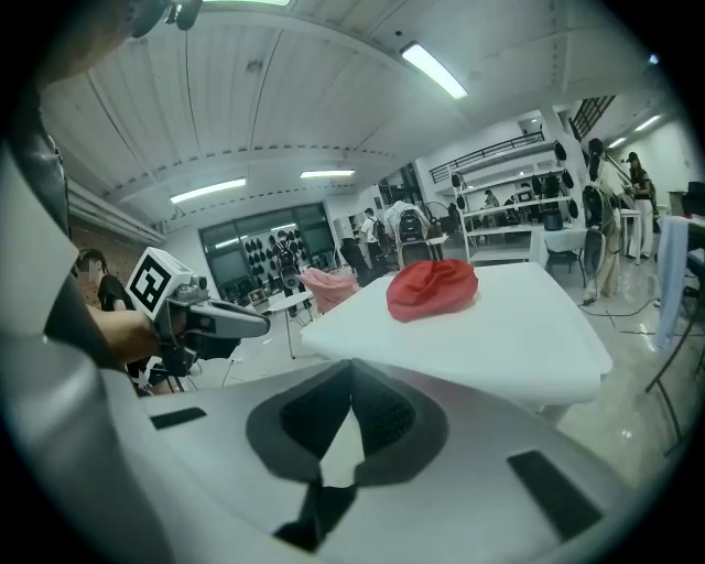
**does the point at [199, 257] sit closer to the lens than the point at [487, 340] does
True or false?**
false

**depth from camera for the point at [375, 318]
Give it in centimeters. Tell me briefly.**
I'd say 52 cm.

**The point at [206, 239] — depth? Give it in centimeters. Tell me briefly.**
The depth is 333 cm.

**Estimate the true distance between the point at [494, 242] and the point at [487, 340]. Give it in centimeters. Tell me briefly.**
approx 438 cm

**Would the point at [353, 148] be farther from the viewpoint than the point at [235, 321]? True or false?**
true

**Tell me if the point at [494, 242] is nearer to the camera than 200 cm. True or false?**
false

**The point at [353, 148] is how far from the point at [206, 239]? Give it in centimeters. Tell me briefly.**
The distance is about 401 cm.

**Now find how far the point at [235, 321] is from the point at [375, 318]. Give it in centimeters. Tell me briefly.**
approx 41 cm

